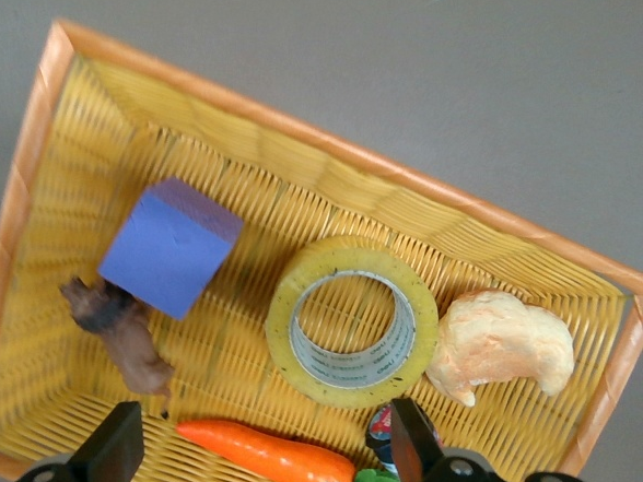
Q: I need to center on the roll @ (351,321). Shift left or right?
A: right
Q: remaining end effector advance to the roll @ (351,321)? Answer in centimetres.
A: 16.3cm
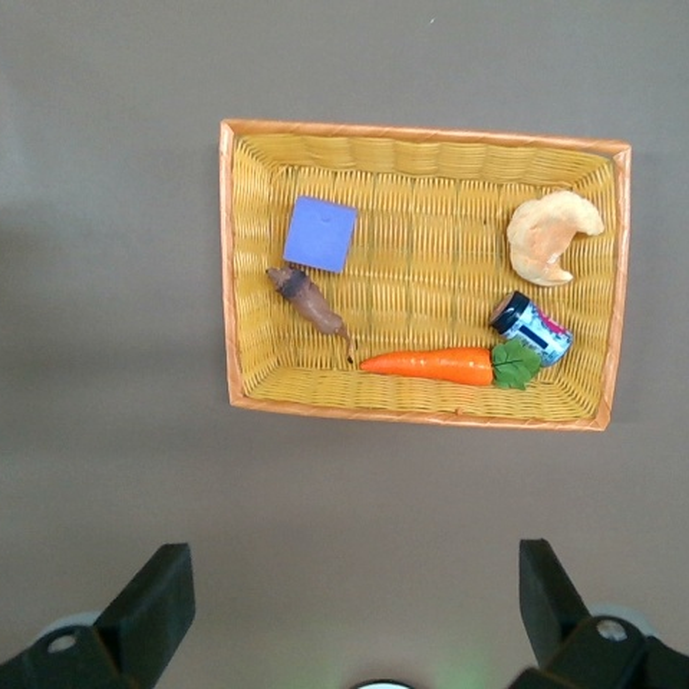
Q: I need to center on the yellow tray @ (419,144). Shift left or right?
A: right
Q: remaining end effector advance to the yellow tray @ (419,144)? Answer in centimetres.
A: 39.5cm
